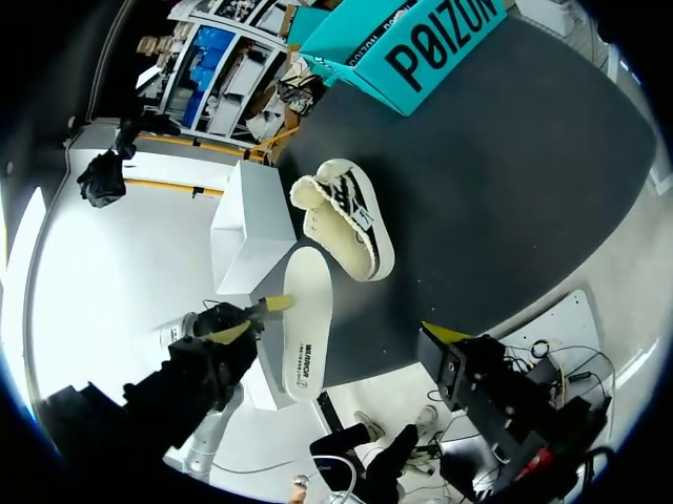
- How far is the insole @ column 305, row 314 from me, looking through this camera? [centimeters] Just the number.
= 31.1
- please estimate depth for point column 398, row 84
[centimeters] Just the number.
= 27.6
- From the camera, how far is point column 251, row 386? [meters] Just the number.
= 1.168
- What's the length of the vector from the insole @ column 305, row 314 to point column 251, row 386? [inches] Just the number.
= 50.5
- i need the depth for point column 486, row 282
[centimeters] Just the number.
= 25.2
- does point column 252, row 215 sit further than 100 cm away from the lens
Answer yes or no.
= no
